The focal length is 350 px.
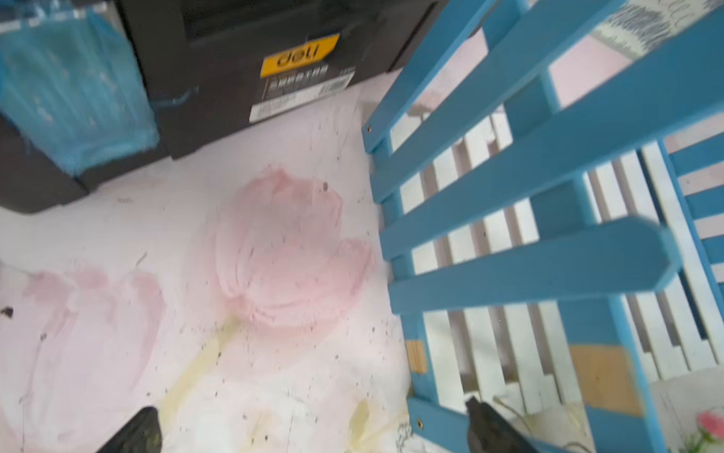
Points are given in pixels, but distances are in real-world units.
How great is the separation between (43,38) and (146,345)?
160 mm

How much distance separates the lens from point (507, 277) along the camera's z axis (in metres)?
0.153

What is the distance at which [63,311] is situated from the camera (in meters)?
0.184

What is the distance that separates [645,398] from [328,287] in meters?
0.164

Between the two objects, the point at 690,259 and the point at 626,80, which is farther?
the point at 690,259

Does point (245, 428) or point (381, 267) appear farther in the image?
point (381, 267)

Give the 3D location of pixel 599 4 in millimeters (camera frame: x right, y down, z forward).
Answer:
(71, -63, 118)

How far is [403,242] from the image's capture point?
23.0 cm

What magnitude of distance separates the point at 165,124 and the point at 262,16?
2.96 inches

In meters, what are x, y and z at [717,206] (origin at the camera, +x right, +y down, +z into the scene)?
(0.292, -0.015, 0.337)

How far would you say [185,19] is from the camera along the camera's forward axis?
126 millimetres

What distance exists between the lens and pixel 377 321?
9.74 inches

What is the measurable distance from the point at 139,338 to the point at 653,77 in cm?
24.8

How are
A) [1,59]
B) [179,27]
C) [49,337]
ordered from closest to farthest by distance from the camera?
[1,59] < [179,27] < [49,337]

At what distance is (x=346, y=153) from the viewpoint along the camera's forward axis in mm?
271

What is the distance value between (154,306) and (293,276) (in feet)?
0.288

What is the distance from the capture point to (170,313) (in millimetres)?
204

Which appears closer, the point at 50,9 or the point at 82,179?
the point at 50,9

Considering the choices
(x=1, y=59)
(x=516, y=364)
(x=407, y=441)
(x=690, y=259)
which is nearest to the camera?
(x=1, y=59)

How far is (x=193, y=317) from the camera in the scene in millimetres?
208

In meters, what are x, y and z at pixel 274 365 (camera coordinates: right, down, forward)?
(-0.057, 0.082, 0.217)

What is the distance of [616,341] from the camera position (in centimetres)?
12.3

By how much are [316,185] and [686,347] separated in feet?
1.019
